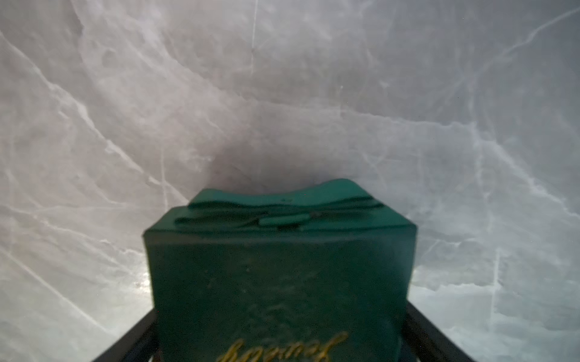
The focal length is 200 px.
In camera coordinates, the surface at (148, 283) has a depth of 3.9 in.
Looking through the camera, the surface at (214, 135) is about 3.5 in away.
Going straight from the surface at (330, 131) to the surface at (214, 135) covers 2.0 in.
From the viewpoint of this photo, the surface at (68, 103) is 3.3 in away.
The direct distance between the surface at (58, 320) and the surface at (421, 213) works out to 7.4 in.
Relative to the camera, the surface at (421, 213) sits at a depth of 4.0 in.
